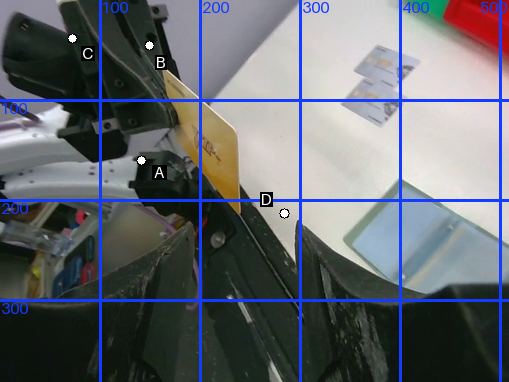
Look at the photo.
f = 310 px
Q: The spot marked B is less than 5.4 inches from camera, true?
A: nope
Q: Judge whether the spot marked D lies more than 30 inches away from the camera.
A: nope
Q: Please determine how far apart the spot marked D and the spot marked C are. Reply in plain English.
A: 13.1 inches or so.
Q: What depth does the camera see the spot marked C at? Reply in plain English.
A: About 8.9 inches.
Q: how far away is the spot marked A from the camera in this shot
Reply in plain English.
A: The depth is 18.9 inches.
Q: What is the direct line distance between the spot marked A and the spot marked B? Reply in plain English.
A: Approximately 11.1 inches.
